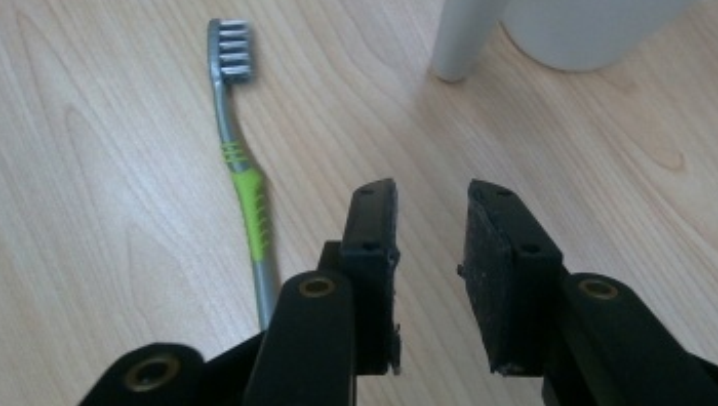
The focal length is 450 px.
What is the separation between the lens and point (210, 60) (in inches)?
7.35

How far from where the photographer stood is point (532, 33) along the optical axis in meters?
0.181

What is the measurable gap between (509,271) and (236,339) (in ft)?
0.459

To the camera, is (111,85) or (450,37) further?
(111,85)

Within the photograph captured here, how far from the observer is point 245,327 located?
184 millimetres

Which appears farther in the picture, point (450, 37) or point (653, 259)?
point (653, 259)

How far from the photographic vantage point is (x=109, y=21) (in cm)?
20.2

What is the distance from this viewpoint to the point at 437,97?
19.6cm

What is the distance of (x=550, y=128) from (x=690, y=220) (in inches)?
2.93

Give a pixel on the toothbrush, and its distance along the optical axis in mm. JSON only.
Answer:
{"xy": [241, 171], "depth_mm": 182}

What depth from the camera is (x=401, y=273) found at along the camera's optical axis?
186 mm

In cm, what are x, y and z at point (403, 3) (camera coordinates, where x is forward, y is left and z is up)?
(20.2, -2.1, 9.2)

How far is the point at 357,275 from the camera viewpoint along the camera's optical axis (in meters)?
0.076

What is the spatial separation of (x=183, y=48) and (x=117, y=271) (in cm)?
9.9

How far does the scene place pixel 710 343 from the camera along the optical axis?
0.182 metres

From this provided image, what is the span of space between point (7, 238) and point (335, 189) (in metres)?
0.134

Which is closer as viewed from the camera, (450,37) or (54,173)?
(450,37)

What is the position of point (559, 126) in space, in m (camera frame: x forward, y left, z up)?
(0.194, -0.090, 0.035)
